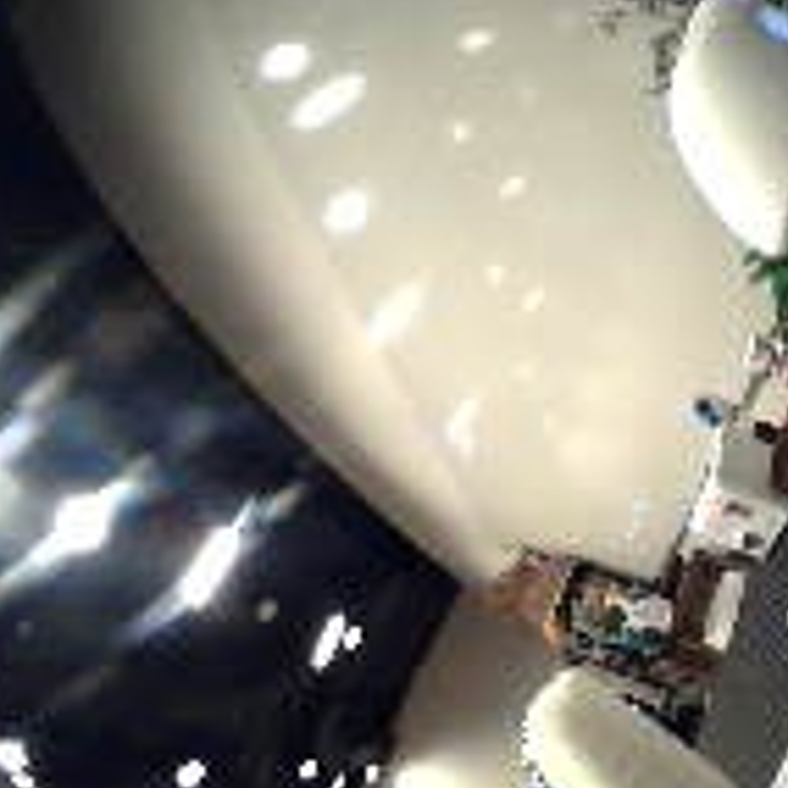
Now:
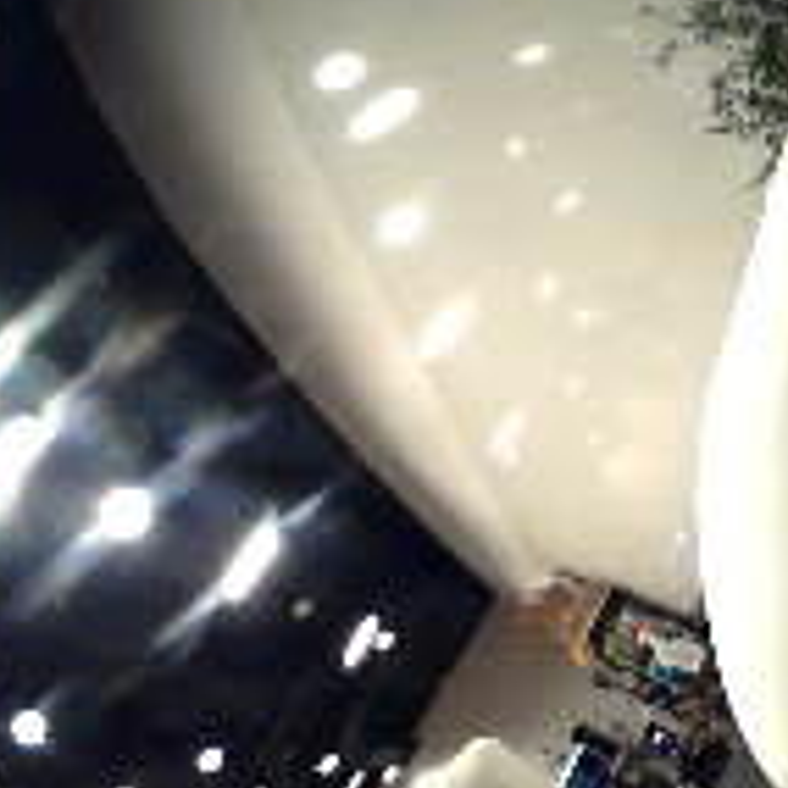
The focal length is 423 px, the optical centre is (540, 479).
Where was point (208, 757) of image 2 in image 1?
[186, 773]
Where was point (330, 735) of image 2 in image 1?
[306, 738]
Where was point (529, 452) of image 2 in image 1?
[486, 435]
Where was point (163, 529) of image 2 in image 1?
[123, 534]
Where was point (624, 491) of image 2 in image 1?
[582, 465]
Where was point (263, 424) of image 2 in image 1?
[221, 425]
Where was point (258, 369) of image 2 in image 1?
[215, 371]
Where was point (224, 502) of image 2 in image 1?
[184, 504]
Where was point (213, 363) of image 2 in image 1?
[173, 364]
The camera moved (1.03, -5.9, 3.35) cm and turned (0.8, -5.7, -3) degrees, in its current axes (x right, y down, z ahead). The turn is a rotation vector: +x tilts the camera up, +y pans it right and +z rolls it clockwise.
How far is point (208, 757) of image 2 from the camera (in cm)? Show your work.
In image 1: (186, 773)
Lens distortion: too large to triangulate
Estimated depth ≈ 277.5 cm
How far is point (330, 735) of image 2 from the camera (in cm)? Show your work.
In image 1: (306, 738)
Lens distortion: too large to triangulate
Estimated depth ≈ 392.1 cm
